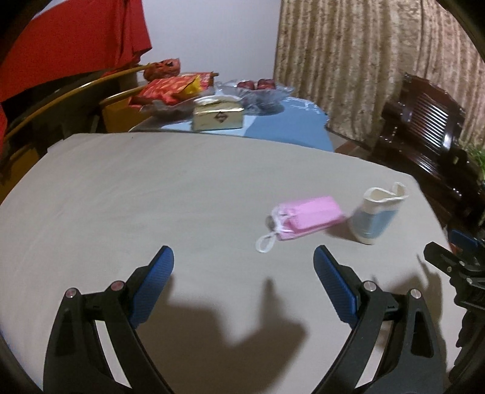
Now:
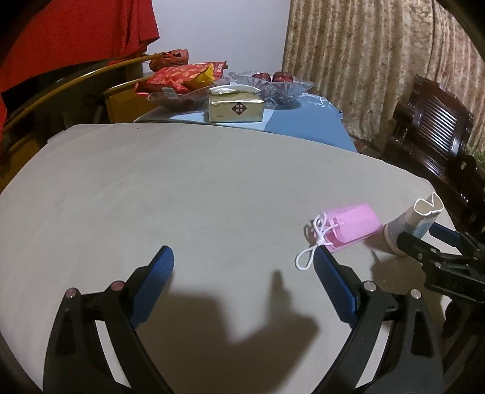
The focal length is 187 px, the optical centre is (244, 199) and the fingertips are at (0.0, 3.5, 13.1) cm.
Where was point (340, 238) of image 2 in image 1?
[298, 226]
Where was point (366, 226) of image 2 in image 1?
[326, 216]
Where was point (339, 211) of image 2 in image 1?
[298, 202]
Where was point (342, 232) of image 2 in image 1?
[299, 220]
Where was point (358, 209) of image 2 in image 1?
[319, 201]
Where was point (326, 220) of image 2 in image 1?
[284, 210]
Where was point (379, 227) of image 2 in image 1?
[339, 217]
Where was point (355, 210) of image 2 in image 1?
[315, 201]
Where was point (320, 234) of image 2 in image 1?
[279, 223]
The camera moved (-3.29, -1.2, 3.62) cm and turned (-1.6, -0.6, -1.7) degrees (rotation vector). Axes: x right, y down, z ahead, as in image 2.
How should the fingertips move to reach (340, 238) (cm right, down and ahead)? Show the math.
In image 1: (298, 226)
Lens distortion: too large to triangulate
Depth by eye ≈ 16.1 cm
Right of the camera ≈ 9.3 cm
Down from the camera ≈ 3.8 cm
From the fingertips = (right, down, depth) - fingertips = (9.3, 3.8, 16.1) - (0.0, 3.5, 13.1) = (9.3, 0.3, 3.0) cm
Between the fingers? no
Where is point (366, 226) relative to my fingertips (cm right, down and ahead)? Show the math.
In image 1: (326, 216)
Lens distortion: too large to triangulate
Depth by eye ≈ 16.8 cm
Right of the camera ≈ 13.2 cm
Down from the camera ≈ 2.9 cm
From the fingertips = (right, down, depth) - fingertips = (13.2, 2.9, 16.8) - (0.0, 3.5, 13.1) = (13.2, -0.6, 3.7) cm
Between the fingers? no
